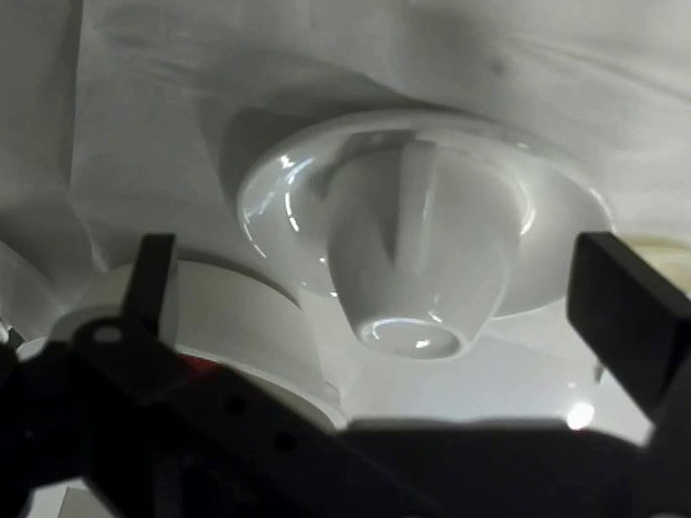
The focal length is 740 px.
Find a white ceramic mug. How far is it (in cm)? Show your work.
Location: (423, 203)
Edges: (329, 231), (511, 268)
Apparent span = √((511 − 329)² + (268 − 231)²) = 186 px
Real span ≈ 5.5 cm
Depth = focal length × real span / apparent span = 740 × 5.5 / 186 = 21.9 cm
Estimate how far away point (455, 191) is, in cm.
21.5
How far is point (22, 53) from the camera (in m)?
0.23
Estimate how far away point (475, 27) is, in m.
0.19
